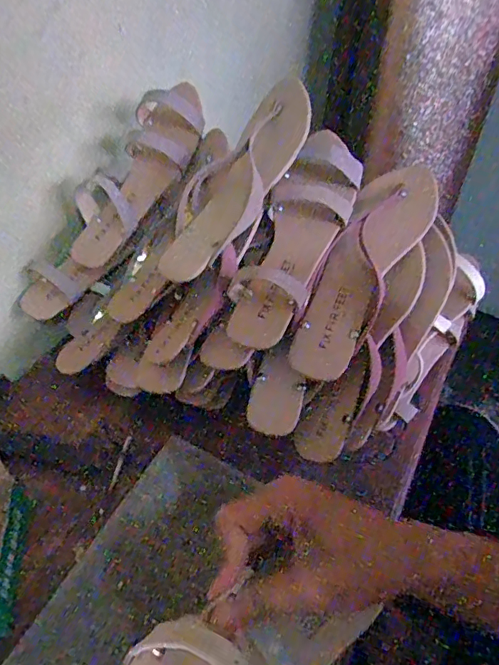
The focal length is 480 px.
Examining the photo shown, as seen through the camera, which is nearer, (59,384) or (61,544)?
(61,544)

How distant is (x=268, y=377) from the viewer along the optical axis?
1.505ft

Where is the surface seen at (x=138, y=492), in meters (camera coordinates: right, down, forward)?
(-0.107, 0.156, 0.456)

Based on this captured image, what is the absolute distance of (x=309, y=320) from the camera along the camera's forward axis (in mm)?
443

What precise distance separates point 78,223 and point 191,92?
0.187 m

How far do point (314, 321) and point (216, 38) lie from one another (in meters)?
0.283

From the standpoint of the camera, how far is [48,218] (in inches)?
20.35

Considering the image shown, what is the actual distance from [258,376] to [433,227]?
0.222 meters

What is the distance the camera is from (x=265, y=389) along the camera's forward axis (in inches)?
18.13

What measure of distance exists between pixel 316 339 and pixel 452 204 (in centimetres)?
18.7

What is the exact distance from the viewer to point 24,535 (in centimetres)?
42.5

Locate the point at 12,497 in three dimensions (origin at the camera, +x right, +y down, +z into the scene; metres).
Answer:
(-0.222, 0.156, 0.441)

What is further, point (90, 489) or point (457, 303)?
point (457, 303)

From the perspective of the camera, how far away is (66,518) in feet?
1.442

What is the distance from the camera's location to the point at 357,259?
17.60 inches

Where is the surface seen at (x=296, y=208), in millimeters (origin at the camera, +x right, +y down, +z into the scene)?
(45, -118, 459)

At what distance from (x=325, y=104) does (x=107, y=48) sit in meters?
0.252

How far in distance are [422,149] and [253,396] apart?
277mm

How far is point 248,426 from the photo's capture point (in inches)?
18.32

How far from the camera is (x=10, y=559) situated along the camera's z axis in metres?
0.413
